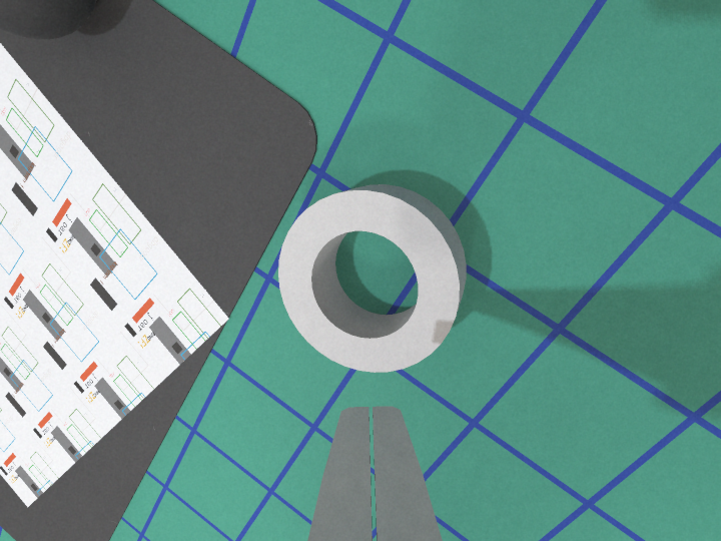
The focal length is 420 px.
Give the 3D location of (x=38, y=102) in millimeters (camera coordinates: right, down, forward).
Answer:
(-125, -65, 163)

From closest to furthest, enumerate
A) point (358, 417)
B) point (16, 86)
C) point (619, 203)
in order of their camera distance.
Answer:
point (358, 417) → point (619, 203) → point (16, 86)

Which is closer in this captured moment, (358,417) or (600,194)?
(358,417)

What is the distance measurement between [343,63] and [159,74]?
6.7 cm

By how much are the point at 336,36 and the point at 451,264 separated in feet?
0.243

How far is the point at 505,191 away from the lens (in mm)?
119

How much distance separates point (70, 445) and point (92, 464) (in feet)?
0.051

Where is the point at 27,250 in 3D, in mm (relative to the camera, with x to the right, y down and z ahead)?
(-149, -9, 188)

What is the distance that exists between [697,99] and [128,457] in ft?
0.841

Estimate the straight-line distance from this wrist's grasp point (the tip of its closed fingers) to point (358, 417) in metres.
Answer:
0.005

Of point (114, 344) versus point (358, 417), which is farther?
point (114, 344)

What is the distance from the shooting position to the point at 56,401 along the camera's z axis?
0.212m

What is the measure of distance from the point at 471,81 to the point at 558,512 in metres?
0.139

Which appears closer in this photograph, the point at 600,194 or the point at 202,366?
the point at 600,194

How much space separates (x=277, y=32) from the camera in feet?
0.417

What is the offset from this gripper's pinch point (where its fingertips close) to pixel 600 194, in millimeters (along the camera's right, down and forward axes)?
(61, -51, 20)

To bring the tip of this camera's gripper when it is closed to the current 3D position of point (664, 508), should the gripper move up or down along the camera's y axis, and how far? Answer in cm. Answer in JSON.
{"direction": "down", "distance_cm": 4.1}

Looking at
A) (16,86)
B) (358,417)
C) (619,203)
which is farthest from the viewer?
(16,86)

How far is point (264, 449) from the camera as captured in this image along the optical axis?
0.577 ft

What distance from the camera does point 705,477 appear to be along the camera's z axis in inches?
4.80

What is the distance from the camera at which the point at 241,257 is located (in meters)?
0.152

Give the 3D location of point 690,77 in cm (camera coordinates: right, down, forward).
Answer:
(7.7, -4.5, 9.9)

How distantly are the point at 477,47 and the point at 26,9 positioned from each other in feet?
0.416

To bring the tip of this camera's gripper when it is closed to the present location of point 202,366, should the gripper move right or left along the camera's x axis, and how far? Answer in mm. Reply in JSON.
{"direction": "left", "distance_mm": 67}

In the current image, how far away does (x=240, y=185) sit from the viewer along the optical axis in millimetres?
144

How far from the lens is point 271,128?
0.135m

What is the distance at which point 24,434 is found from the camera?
22.9 cm
